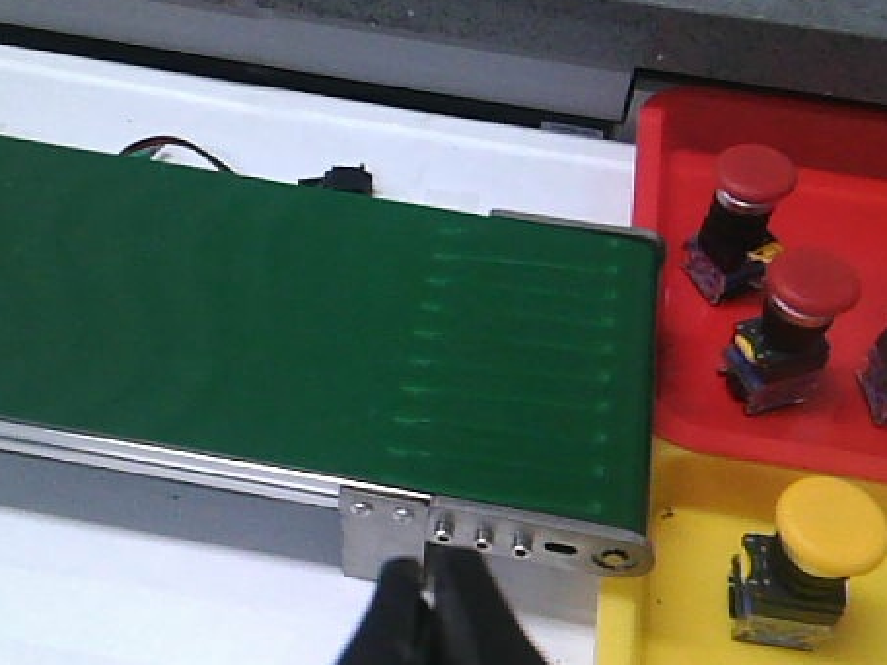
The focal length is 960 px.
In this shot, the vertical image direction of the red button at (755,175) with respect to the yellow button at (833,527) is up.
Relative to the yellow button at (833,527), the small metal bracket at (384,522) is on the left in the image.
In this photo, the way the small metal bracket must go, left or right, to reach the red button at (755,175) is right.
